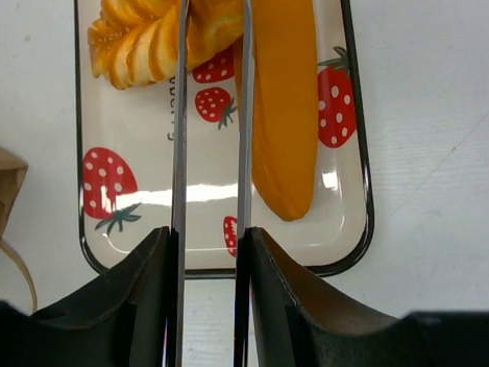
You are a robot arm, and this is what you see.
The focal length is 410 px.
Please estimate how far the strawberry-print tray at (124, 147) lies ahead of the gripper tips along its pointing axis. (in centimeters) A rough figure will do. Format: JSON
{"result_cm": 19}

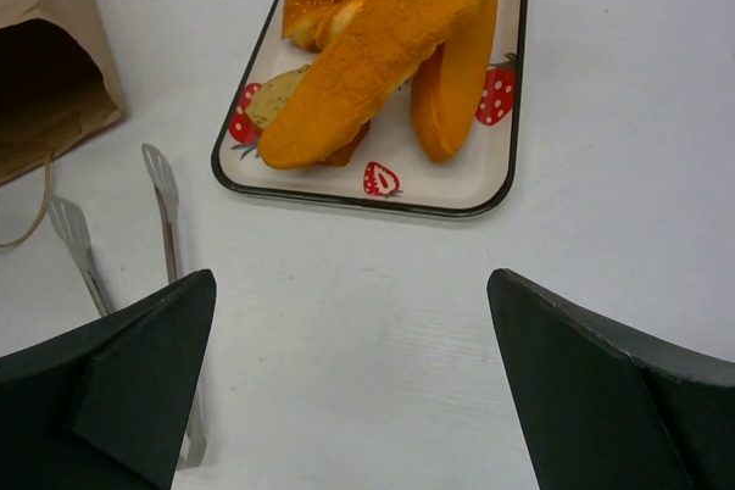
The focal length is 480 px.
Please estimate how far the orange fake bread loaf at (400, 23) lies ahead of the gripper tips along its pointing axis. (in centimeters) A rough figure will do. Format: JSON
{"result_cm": 24}

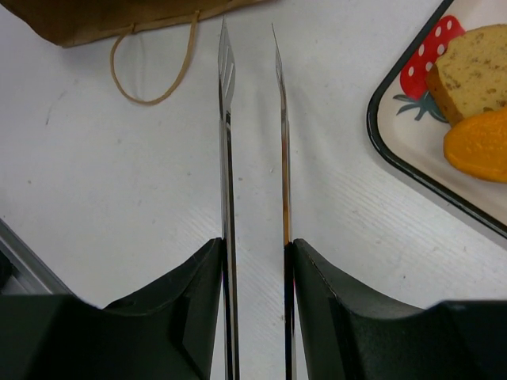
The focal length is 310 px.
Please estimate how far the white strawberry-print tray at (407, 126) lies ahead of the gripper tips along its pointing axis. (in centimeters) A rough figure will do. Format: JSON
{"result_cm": 12}

